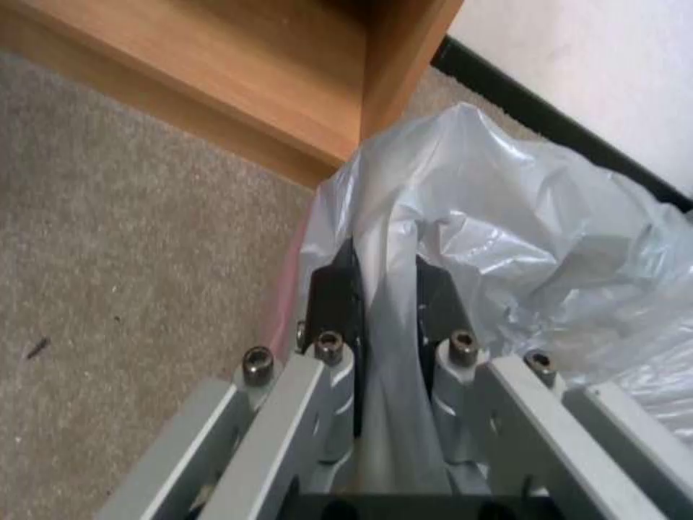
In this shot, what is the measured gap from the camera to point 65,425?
0.863ft

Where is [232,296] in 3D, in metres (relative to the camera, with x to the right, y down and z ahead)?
(-0.112, 0.027, 0.346)

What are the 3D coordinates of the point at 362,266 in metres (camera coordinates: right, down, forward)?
(0.006, 0.002, 0.121)

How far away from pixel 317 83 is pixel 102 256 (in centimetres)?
25.8

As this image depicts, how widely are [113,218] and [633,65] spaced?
81.2 centimetres

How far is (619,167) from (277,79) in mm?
773

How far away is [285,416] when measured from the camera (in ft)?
0.229

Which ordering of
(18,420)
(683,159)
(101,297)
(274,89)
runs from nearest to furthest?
(18,420), (101,297), (274,89), (683,159)

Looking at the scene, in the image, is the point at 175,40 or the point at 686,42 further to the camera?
the point at 686,42

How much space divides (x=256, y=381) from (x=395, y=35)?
337mm

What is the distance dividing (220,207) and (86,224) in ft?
0.390

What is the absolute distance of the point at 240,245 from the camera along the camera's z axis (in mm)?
368

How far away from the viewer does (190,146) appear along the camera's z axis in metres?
0.385

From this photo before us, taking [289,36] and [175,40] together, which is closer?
[175,40]

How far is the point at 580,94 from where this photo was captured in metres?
0.654

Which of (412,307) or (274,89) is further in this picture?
(274,89)

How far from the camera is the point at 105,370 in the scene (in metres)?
0.285

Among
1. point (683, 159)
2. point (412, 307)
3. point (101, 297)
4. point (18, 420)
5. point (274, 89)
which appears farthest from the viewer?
point (683, 159)

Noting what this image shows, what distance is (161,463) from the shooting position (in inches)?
2.52

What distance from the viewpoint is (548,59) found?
2.020 feet

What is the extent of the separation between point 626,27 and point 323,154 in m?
0.560

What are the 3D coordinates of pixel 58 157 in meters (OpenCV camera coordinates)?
(-0.274, -0.074, 0.331)

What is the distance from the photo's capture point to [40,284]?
0.288m
